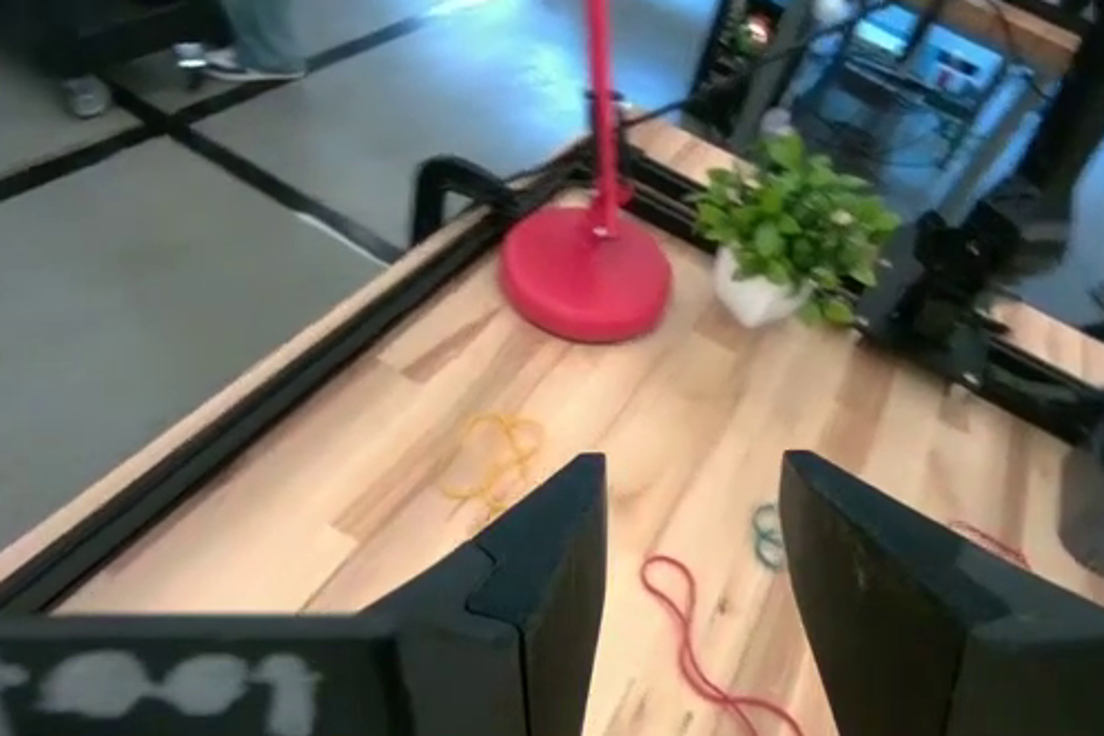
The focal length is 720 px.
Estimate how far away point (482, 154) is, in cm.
223.8
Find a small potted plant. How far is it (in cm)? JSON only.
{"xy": [796, 220], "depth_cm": 54.6}
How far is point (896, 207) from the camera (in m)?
2.470
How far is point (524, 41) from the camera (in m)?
2.818
